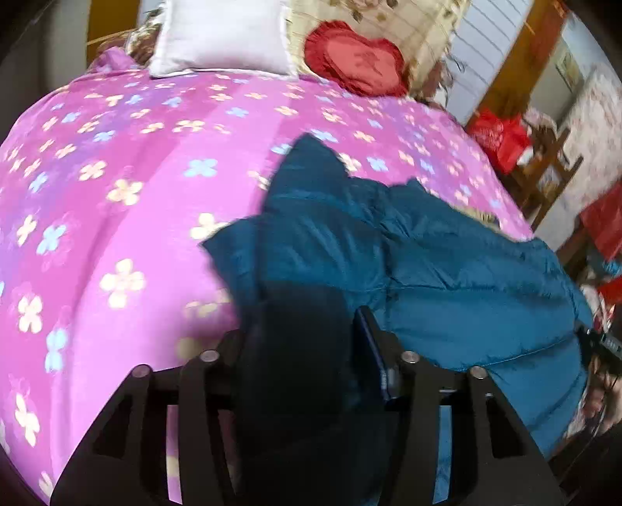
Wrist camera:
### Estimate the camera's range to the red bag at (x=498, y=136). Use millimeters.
833 millimeters

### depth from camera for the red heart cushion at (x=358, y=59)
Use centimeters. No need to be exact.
66 centimeters

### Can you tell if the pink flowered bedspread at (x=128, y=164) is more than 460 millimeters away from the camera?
No

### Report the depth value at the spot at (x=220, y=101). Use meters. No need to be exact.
0.34 meters

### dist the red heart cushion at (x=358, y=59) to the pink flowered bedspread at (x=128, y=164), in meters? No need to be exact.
0.86 meters

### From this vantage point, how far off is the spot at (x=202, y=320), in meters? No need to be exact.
0.15 meters

